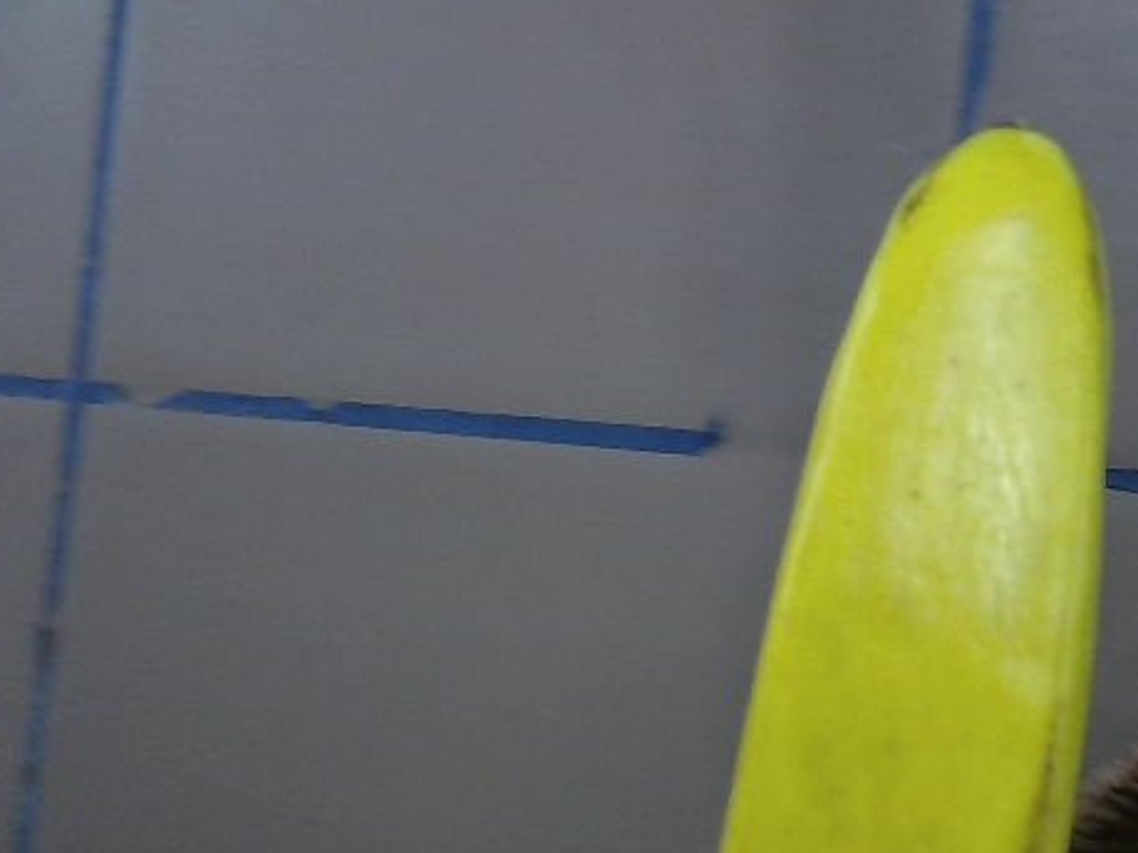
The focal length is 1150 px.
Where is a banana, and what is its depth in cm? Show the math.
Location: (908, 764)
Opposite edges: (773, 599), (1091, 651)
Size in the image = √((1091 - 773)² + (651 - 599)²) = 322 px
Physical size ≈ 3.9 cm
Distance from the camera = focal length · physical size / size in the image = 1150 · 3.9 / 322 = 13.9 cm
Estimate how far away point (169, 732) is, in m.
0.501
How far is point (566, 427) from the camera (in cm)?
46.0
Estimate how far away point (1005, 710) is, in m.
0.130
